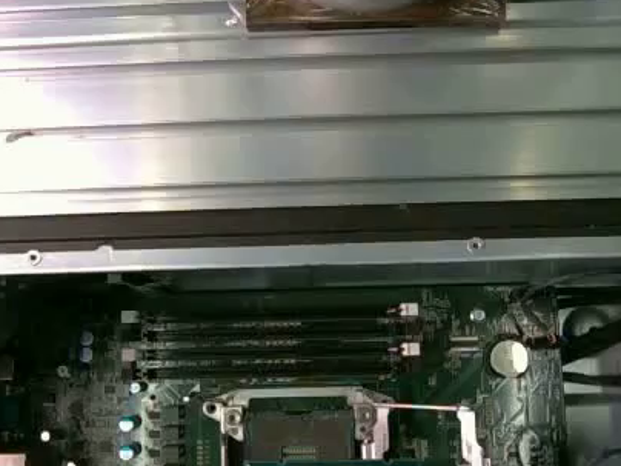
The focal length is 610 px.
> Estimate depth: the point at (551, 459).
Depth: 31.8 cm.
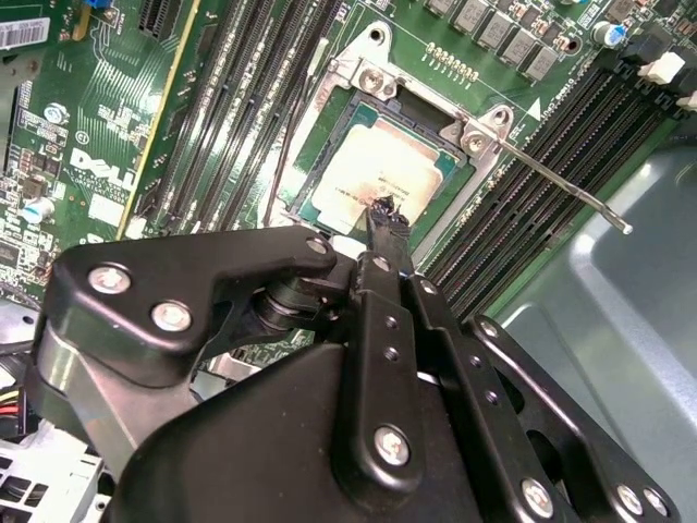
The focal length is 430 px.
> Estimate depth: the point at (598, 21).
Depth: 14.7 cm.
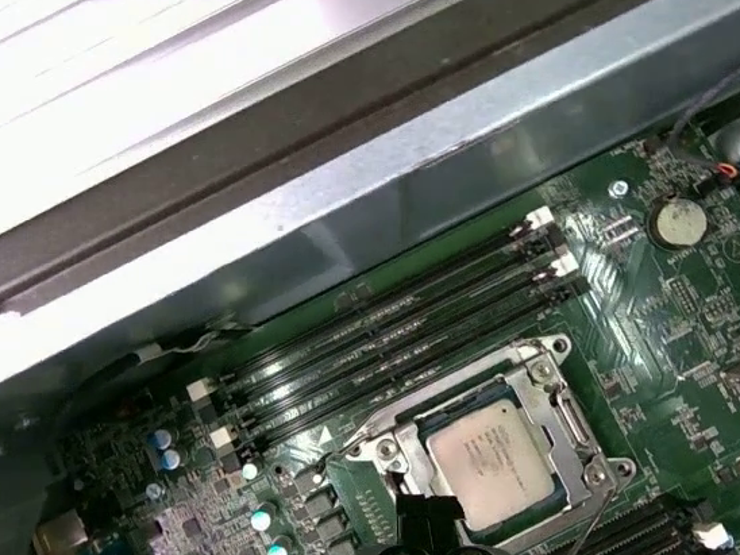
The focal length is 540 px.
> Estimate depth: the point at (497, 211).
Depth: 22.0 cm.
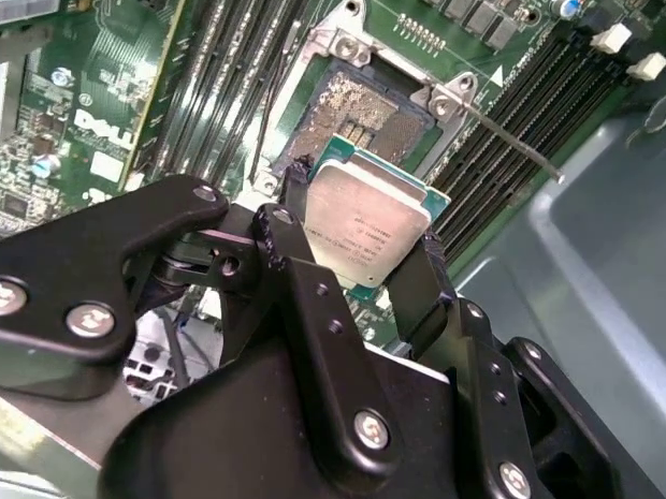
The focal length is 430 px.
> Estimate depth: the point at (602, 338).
Depth: 14.8 cm.
